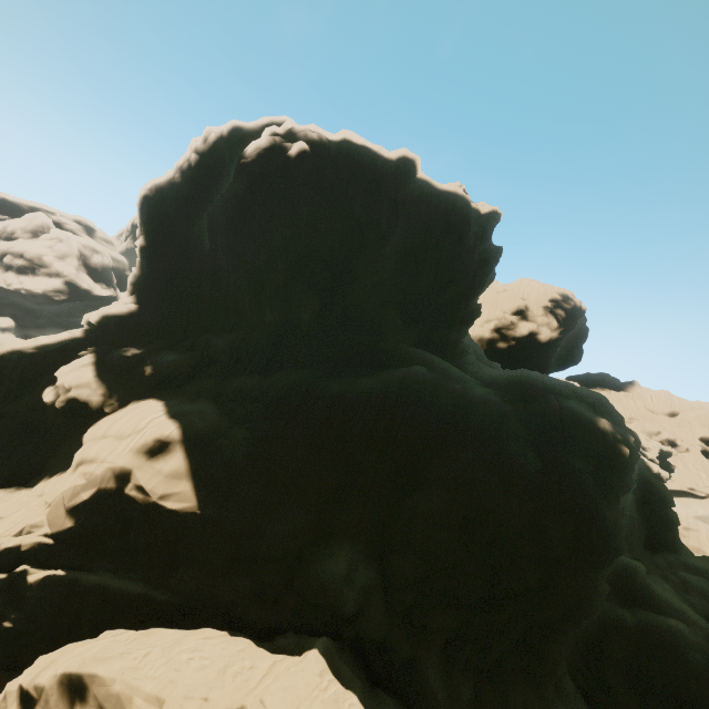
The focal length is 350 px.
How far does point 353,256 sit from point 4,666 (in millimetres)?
32531

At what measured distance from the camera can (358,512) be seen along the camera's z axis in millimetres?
24641

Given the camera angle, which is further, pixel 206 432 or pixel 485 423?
pixel 485 423

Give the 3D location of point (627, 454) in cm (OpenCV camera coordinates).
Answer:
(1831, 672, 2377)

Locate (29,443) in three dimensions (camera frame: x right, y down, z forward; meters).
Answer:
(-23.14, 6.35, 25.23)

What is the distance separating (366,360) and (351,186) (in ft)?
48.8

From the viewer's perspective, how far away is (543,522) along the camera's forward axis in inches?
842

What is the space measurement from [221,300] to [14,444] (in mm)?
17830

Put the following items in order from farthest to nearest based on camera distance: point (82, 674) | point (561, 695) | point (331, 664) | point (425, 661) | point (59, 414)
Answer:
1. point (59, 414)
2. point (561, 695)
3. point (425, 661)
4. point (331, 664)
5. point (82, 674)

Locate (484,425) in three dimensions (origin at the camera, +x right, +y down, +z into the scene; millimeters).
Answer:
(9621, 5282, 26203)

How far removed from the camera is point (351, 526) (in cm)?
2394

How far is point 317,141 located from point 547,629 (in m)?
37.1

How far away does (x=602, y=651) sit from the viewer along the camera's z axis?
79.3 feet

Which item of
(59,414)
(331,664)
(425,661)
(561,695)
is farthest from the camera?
(59,414)

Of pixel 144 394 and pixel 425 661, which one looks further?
pixel 144 394

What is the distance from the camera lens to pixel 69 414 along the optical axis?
24875 millimetres

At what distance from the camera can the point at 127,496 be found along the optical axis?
20.3m

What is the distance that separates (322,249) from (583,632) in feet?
113

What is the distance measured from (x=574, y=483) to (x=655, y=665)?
13.0 meters

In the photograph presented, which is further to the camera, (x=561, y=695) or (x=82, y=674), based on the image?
(x=561, y=695)

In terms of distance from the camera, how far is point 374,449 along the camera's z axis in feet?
88.9

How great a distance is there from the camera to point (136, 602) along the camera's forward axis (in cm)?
1988

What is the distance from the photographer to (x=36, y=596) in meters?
17.9
